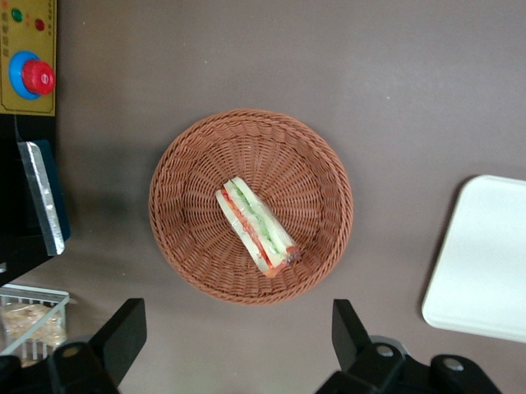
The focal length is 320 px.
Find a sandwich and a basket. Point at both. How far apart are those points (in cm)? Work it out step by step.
Sandwich: pixel (256, 227), depth: about 42.1 cm
Basket: pixel (320, 164), depth: about 44.9 cm
Difference in the image plane: about 12.5 cm
Depth difference = 44.9 - 42.1 = 2.8 cm
Straight-line distance = sqrt(difference in the image plane^2 + depth difference^2) = sqrt(12.5^2 + 2.8^2) = 12.8 cm
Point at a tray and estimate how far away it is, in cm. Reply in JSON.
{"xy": [486, 255], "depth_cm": 50.7}
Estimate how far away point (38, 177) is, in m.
0.399
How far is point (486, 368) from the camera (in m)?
0.564
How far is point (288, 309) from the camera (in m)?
0.558
